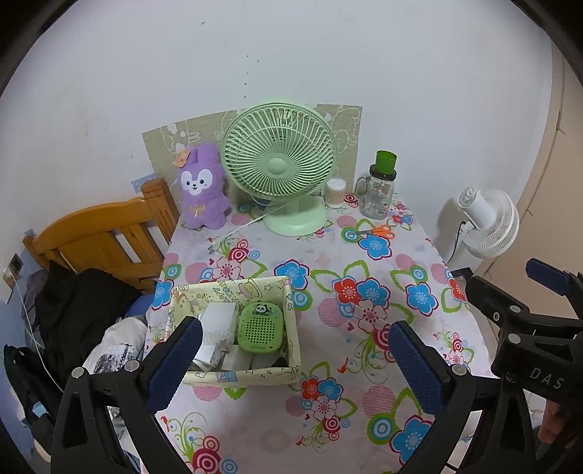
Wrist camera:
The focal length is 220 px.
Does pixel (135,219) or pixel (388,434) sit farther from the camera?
Probably pixel (135,219).
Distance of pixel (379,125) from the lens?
Around 20.9 in.
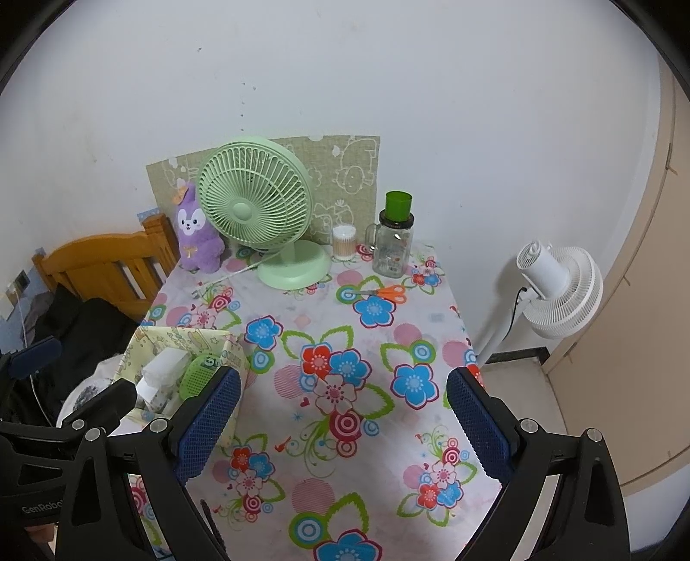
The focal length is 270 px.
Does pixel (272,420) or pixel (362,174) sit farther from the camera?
Probably pixel (362,174).
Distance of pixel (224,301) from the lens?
Around 21.4 in.
